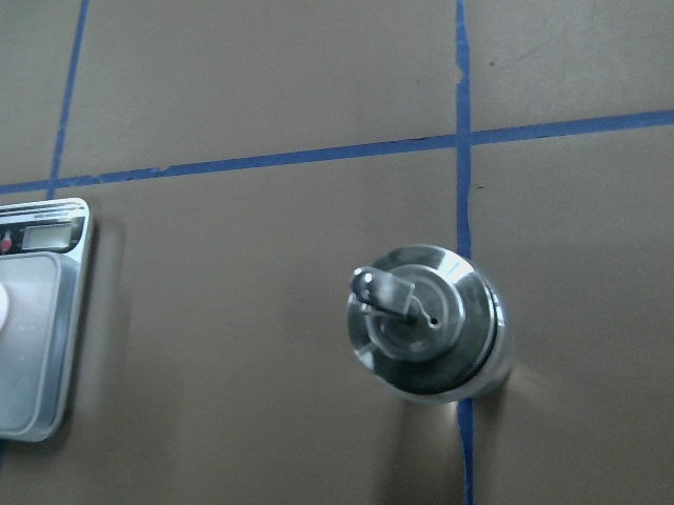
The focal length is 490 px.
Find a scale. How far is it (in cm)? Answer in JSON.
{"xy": [45, 236], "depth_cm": 47.4}
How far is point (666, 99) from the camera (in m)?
0.318
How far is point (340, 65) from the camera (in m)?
0.417
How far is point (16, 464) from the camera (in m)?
0.476
